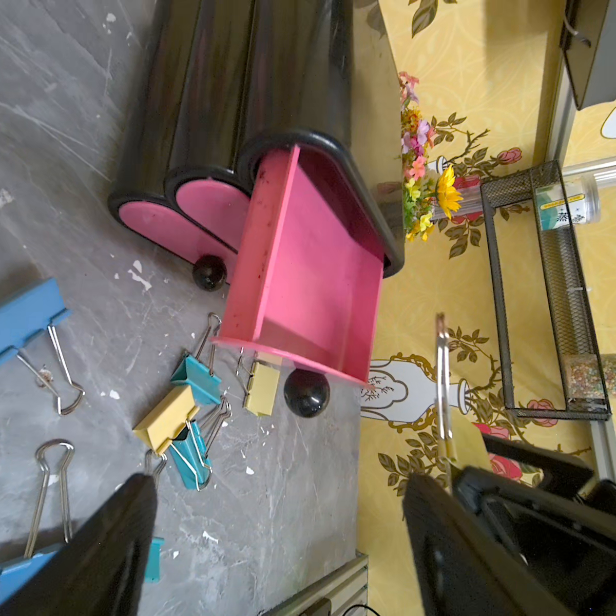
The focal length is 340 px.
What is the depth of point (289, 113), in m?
0.178
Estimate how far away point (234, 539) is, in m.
0.357
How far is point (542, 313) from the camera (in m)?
0.684
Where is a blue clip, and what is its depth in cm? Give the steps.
Location: (14, 324)
Endpoints: (2, 305), (64, 415)
Size in pixels = sqrt((64 - 2)**2 + (415 - 305)**2) = 126 px
Actual size ~ 7.7 cm
Distance = focal length * actual size / size in pixels = 340 * 7.7 / 126 = 20.8 cm
